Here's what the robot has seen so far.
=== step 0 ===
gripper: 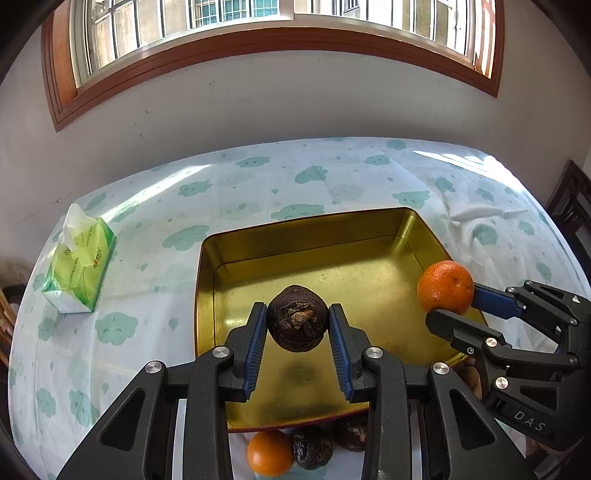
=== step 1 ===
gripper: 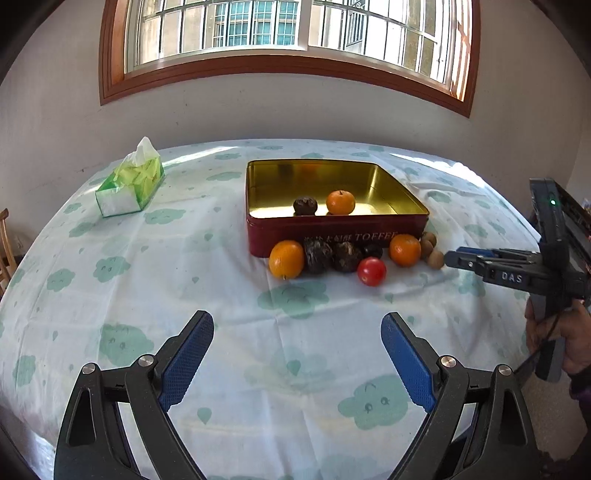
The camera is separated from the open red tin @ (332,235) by 25.2 cm.
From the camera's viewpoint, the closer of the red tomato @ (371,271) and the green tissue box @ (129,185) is the red tomato.
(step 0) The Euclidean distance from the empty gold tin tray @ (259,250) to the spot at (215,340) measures 10.9 cm.
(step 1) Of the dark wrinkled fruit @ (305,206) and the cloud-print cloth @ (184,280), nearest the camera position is the cloud-print cloth.
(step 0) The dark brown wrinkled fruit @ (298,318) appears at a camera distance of 10.9 cm.
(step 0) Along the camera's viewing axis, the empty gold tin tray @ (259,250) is 24.9 cm out.
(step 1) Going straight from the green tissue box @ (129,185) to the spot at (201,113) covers 49.4 cm.
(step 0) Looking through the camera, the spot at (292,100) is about 49.5 cm away.
